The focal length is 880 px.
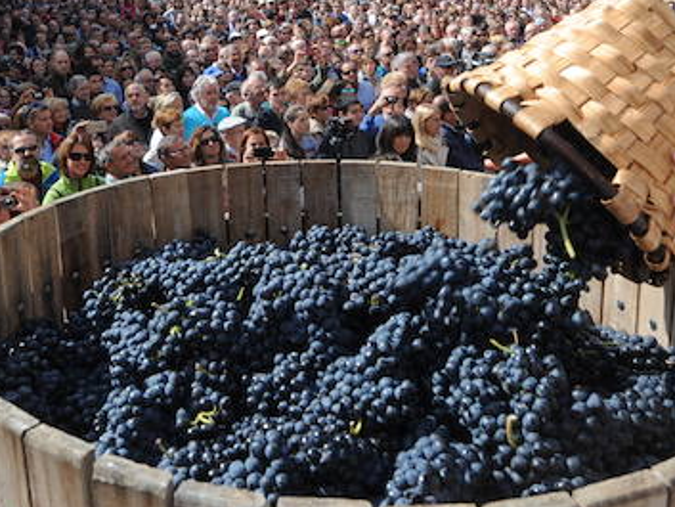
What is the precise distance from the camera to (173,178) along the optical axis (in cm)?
300

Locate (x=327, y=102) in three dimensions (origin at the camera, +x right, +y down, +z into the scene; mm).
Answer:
(-100, -1387, 7957)

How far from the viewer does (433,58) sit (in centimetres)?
1328

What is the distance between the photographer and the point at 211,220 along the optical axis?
3.12 m

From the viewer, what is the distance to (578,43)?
176cm

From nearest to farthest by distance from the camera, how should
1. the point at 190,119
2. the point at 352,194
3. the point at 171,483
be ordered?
the point at 171,483 → the point at 352,194 → the point at 190,119

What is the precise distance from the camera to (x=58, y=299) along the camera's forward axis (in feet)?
8.92

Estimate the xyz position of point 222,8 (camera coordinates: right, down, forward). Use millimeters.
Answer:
(-3358, -7151, 24862)

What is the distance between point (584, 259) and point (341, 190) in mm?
1463

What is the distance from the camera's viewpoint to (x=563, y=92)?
169cm

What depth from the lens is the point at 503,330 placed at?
6.66 feet

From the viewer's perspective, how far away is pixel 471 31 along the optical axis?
1658 cm

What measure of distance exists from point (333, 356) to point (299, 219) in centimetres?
116

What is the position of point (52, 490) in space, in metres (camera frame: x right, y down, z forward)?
(-0.49, 0.40, 1.50)

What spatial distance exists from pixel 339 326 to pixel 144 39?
49.8 feet

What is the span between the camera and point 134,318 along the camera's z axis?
227 cm

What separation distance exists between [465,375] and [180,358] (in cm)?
67

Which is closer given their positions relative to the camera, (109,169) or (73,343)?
(73,343)

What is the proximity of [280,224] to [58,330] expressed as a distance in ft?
3.40

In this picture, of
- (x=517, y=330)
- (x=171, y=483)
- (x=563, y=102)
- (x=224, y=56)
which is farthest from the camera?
(x=224, y=56)

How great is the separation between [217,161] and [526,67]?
15.6ft

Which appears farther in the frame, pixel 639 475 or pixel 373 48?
pixel 373 48

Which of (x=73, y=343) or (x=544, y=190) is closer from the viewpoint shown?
(x=544, y=190)
